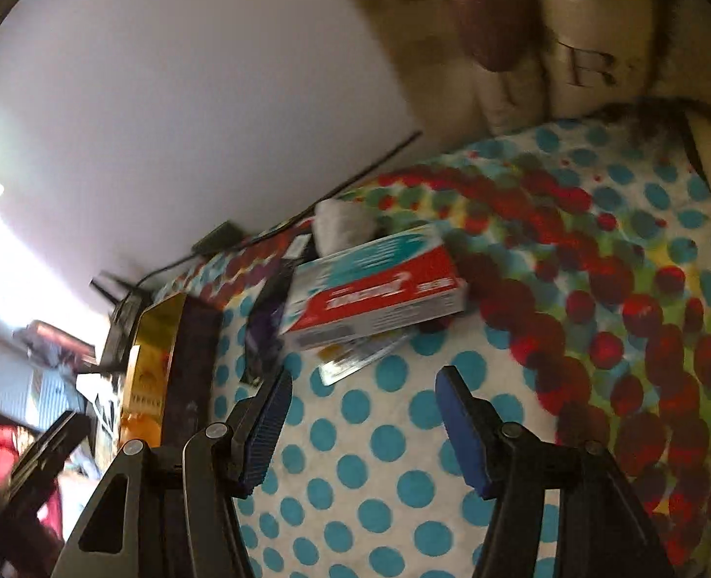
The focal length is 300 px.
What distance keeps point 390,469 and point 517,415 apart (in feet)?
0.264

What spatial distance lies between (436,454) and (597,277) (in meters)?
0.141

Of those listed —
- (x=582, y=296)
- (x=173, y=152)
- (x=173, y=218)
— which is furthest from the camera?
(x=173, y=218)

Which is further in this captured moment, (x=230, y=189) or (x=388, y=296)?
(x=230, y=189)

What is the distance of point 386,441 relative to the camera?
16.7 centimetres

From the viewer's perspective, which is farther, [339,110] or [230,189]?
[230,189]

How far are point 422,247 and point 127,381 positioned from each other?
0.385 meters

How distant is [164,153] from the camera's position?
0.255 m

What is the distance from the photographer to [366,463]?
16.7 centimetres

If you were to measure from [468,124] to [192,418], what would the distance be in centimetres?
36.9

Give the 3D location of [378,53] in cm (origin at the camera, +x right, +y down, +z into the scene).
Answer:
(1.6, -18.1, 17.8)

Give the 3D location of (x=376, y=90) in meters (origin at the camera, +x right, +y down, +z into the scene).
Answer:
(0.016, -0.162, 0.208)

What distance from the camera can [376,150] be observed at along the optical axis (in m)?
0.258

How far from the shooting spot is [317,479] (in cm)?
17.8

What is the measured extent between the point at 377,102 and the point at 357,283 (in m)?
0.159

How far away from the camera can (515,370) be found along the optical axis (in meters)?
0.142

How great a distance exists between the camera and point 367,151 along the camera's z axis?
261 millimetres

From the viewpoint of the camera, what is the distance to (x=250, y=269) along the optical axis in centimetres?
32.6

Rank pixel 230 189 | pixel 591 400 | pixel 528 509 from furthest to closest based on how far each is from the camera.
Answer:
pixel 230 189 → pixel 591 400 → pixel 528 509

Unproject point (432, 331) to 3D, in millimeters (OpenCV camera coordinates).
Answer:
(48, 26, 183)

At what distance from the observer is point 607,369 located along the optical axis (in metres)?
0.113

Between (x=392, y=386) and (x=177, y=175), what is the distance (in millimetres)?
314

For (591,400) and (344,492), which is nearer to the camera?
(591,400)
